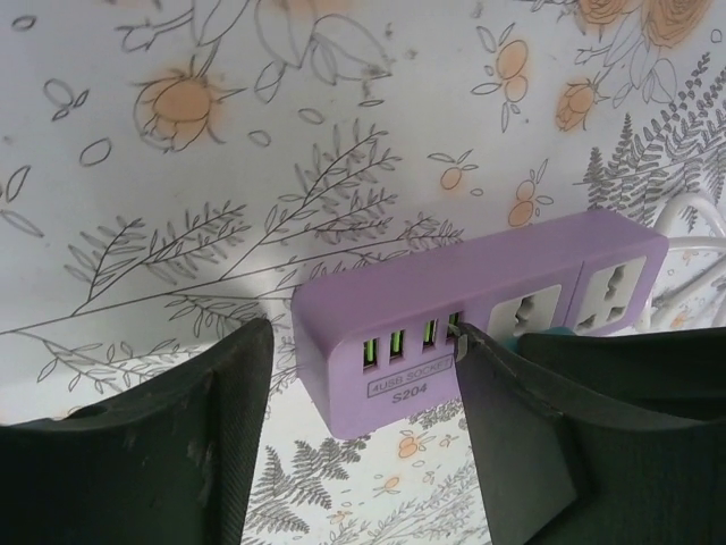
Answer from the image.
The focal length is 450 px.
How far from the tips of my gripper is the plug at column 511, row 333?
5.8 cm
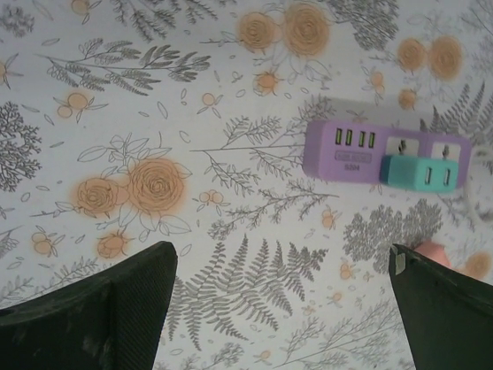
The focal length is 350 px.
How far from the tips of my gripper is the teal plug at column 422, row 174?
15.5 cm
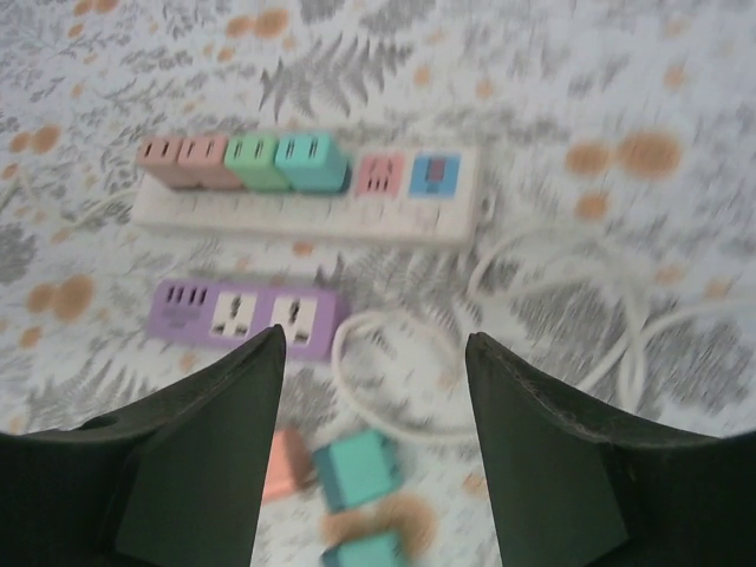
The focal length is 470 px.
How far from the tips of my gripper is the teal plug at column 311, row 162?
20.0 cm
